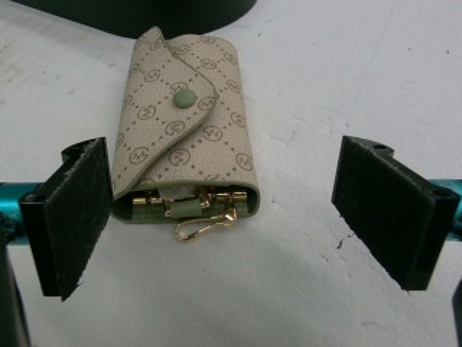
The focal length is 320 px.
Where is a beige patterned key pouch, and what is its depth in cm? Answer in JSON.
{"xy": [184, 169], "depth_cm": 12.2}
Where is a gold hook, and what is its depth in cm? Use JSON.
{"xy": [225, 219], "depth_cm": 13.2}
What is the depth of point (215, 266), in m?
0.125
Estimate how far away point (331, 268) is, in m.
0.123
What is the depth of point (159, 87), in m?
0.144
